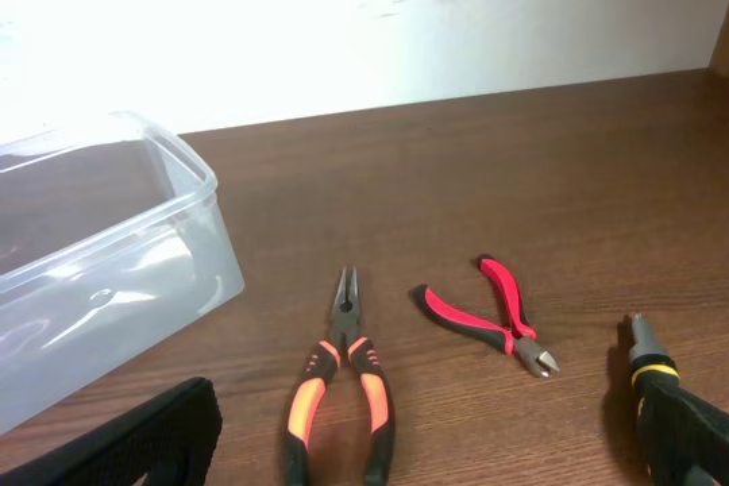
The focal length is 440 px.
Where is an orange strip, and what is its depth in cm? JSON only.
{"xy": [311, 392], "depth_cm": 25.2}
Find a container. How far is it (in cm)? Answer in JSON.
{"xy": [118, 262], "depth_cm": 25.5}
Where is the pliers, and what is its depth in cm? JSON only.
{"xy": [348, 346], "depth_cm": 28.1}
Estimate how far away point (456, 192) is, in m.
0.435
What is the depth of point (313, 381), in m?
0.256
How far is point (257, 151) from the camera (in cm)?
52.5
